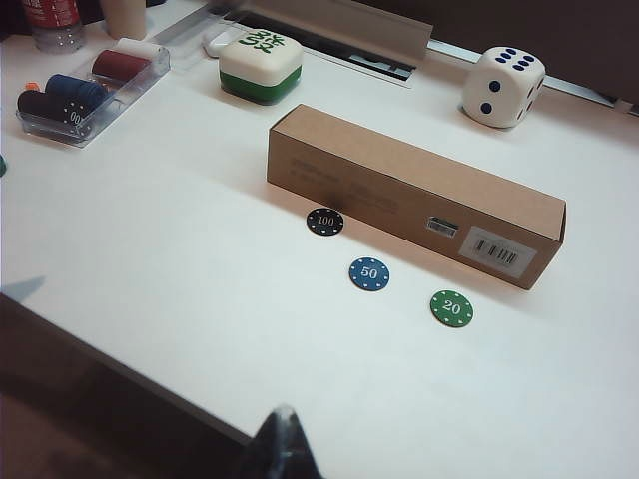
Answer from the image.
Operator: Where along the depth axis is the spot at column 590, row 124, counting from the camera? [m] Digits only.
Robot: 0.678
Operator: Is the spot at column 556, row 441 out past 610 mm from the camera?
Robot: no
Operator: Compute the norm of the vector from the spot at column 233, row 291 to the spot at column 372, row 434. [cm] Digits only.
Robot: 16.4
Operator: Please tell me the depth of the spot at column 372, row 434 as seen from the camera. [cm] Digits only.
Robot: 32.8
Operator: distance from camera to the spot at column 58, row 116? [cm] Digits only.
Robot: 48.6
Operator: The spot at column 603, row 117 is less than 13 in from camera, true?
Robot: no
